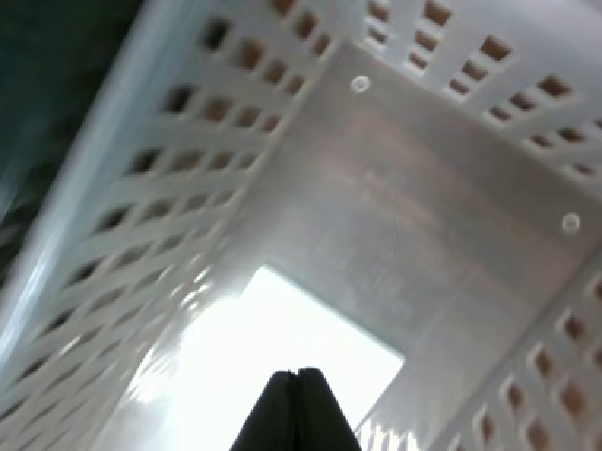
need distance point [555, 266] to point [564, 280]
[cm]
About 0.5 centimeters.
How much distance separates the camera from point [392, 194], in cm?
Its depth is about 15.6 centimeters.
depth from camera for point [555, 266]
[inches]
6.0 inches or so.
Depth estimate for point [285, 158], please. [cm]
Its depth is about 15.9 centimeters.
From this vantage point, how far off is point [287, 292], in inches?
6.5 inches or so.
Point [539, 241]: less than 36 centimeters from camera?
Yes.
